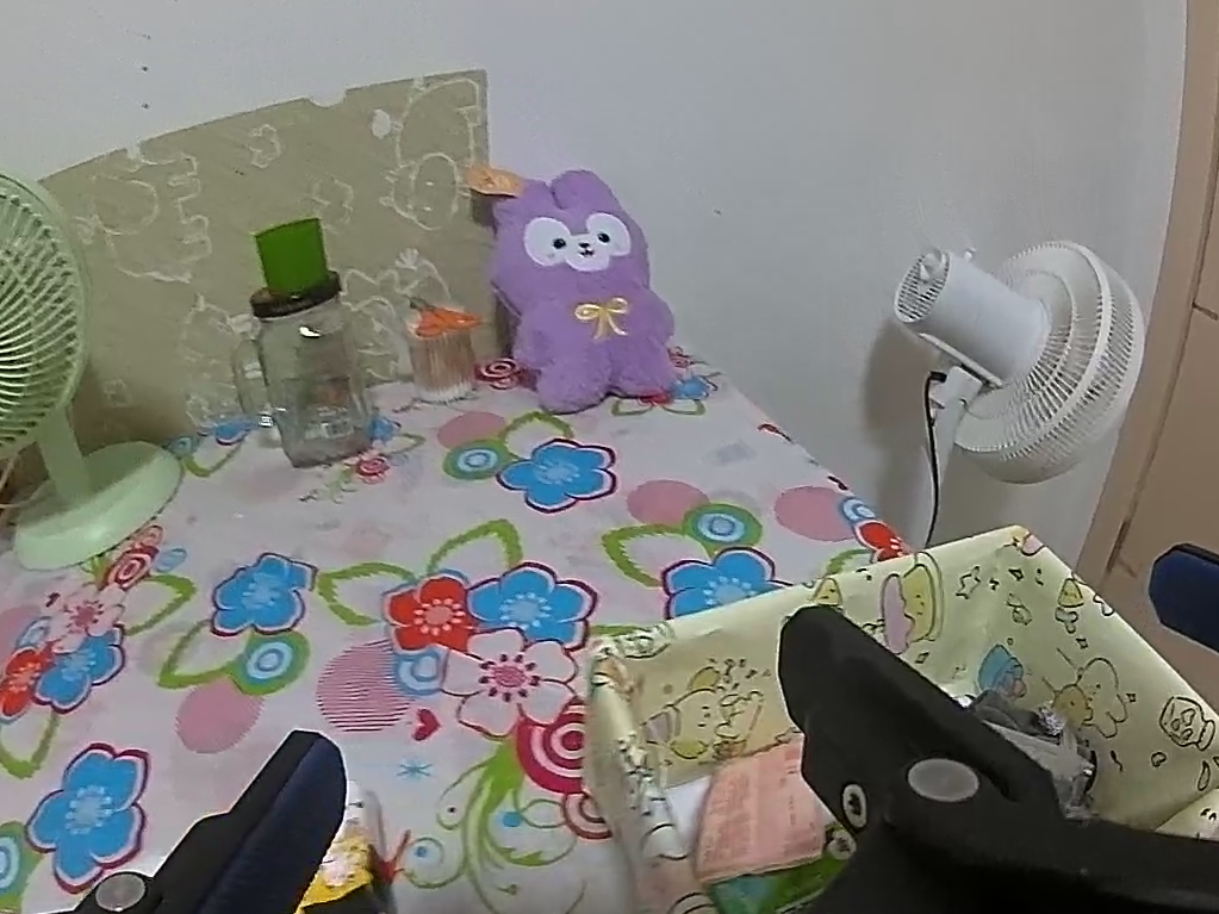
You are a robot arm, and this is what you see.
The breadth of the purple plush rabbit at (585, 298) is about 12.0 cm.
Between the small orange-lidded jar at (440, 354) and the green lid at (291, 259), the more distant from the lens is the small orange-lidded jar.
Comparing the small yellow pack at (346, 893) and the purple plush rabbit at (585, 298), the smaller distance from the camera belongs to the small yellow pack.
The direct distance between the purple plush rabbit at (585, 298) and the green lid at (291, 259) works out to 23.3 cm.
